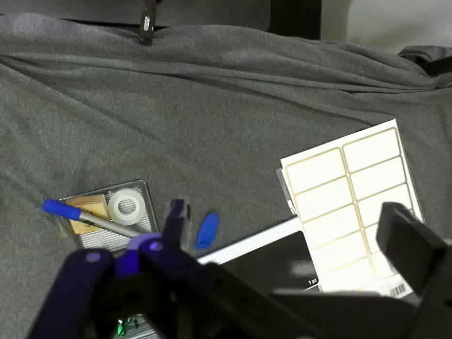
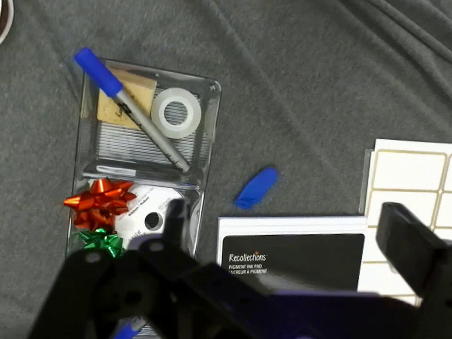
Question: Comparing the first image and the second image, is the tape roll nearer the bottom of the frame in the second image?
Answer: no

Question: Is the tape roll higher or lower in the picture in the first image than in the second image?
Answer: lower

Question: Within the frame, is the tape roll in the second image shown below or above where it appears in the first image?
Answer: above

